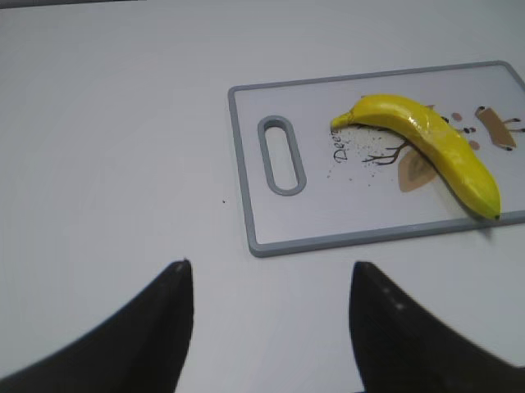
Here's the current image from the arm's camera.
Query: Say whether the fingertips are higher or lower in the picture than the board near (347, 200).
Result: Lower.
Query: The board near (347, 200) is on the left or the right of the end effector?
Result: Right.
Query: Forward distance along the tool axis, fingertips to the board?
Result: 262mm.
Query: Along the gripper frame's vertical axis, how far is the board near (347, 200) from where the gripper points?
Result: Down: 79mm.
